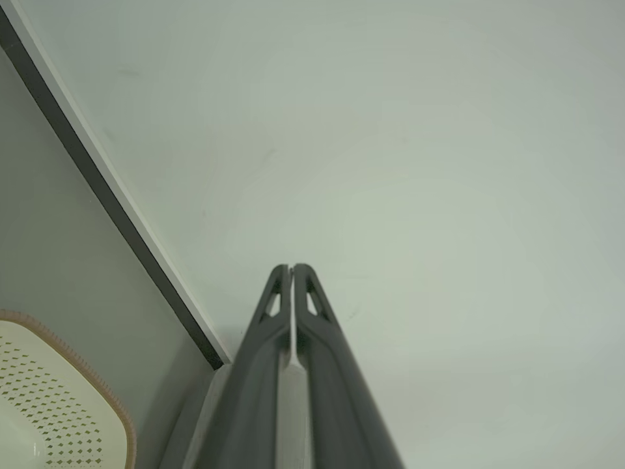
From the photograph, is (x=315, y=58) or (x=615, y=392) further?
(x=615, y=392)

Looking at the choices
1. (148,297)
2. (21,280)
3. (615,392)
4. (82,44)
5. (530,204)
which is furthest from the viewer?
(615,392)

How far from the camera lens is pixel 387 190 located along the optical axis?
63.1 cm

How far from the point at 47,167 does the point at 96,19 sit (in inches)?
10.59

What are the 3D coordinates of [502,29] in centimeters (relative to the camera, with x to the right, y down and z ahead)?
(28.6, -30.8, 50.1)

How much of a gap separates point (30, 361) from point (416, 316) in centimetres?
74.2

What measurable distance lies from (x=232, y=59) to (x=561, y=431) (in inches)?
54.72

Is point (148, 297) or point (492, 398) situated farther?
point (492, 398)

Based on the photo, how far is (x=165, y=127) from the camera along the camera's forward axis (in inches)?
22.55

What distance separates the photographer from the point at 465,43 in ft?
1.679

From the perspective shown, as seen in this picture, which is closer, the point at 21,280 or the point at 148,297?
the point at 21,280

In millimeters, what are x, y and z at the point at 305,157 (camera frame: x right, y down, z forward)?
(-14, -143, 600)

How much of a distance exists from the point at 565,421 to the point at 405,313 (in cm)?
70.5

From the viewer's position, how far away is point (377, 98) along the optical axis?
21.67 inches

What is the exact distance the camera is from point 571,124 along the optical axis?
0.564 metres

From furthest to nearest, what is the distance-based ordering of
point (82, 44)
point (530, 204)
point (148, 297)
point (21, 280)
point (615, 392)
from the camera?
point (615, 392)
point (148, 297)
point (530, 204)
point (82, 44)
point (21, 280)

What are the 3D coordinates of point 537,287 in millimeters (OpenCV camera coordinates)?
(498, 118, 733)

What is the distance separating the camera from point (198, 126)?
0.572 metres

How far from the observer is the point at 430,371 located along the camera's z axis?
88.3 cm

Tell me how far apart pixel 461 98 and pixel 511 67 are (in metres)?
0.081

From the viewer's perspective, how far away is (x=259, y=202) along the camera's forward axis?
0.646 m

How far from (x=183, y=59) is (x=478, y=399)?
3.705 feet

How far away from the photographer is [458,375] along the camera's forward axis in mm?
889
